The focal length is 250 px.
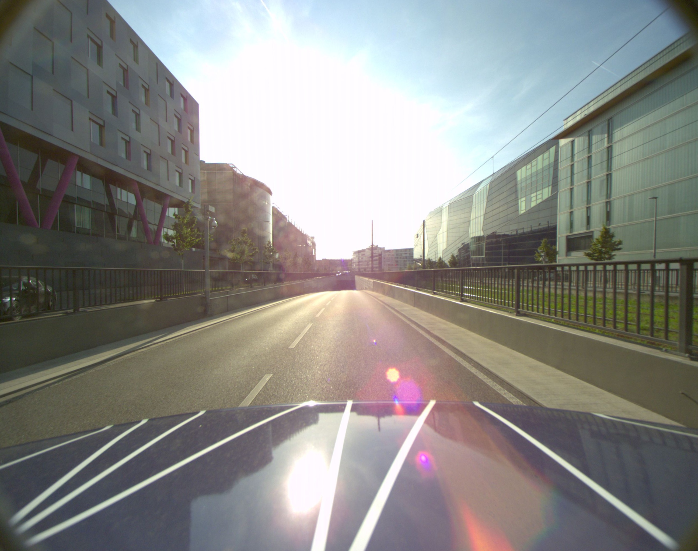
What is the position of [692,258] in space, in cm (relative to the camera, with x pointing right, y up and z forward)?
(3429, 197, 2455)

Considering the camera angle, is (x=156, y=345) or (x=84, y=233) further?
(x=84, y=233)

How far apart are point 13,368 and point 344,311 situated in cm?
969

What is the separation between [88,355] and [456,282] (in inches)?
377

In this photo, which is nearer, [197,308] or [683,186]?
[197,308]

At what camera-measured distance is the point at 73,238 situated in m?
20.7

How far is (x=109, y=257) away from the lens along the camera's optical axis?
78.4 feet

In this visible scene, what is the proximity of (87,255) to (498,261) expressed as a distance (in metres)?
67.7

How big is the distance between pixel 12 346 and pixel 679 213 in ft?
151

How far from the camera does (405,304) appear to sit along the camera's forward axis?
544 inches

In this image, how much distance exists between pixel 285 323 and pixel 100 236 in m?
28.6

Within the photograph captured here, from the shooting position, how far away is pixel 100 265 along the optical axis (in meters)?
23.0

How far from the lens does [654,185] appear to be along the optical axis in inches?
1085

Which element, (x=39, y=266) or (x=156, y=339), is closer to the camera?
(x=156, y=339)

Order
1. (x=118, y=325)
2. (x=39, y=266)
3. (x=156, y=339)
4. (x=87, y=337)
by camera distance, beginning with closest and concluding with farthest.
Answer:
(x=87, y=337) → (x=118, y=325) → (x=156, y=339) → (x=39, y=266)

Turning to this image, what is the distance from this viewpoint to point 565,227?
128 feet

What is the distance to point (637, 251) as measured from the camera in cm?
2925

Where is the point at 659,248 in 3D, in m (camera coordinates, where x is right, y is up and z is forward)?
(34.35, 3.26, 27.27)

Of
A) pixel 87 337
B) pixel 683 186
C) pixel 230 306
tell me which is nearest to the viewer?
pixel 87 337

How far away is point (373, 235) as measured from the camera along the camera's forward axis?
39026 millimetres

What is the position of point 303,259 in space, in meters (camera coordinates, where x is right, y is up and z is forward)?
(-12.96, 5.24, 67.86)

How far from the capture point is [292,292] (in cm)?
2517

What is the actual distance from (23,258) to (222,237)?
31.8 m
